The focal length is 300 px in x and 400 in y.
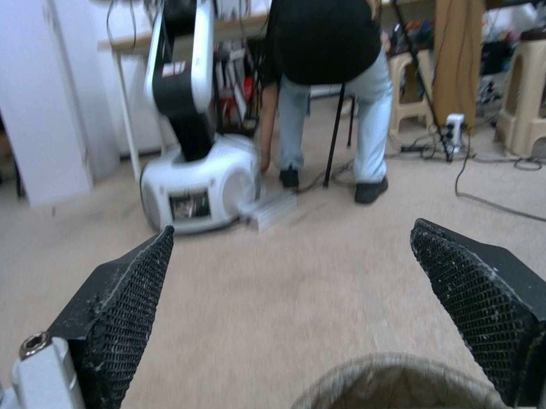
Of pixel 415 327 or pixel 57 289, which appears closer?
pixel 415 327

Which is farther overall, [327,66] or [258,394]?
[327,66]

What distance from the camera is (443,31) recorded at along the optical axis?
1.71 m

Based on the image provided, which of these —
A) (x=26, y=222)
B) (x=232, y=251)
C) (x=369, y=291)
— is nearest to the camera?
(x=369, y=291)

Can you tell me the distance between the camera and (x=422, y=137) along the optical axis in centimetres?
179.3

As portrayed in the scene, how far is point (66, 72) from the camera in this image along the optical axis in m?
1.77

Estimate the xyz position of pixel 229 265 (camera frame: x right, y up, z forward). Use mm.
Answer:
(-146, -154, 998)

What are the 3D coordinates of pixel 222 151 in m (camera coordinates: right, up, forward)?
(-0.211, 0.166, 1.238)

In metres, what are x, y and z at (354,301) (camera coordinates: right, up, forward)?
(0.215, -0.192, 0.781)

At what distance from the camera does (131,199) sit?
1647mm

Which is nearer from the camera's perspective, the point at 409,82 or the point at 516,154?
the point at 516,154

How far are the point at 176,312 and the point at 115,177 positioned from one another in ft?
5.10

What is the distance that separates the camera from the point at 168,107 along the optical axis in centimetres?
108.8

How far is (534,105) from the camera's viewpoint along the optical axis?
1.26 meters

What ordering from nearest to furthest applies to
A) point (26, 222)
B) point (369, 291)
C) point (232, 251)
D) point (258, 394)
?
point (258, 394), point (369, 291), point (232, 251), point (26, 222)

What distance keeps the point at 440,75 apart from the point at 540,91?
0.58m

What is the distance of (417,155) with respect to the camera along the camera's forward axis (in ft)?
5.22

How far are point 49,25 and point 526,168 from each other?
2.48 meters

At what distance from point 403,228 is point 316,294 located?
41.6 cm

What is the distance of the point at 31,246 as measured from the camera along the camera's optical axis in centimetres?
136.2

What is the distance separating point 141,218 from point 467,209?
4.585 ft

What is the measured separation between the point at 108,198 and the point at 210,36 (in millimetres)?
1018

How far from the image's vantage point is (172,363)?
685 mm
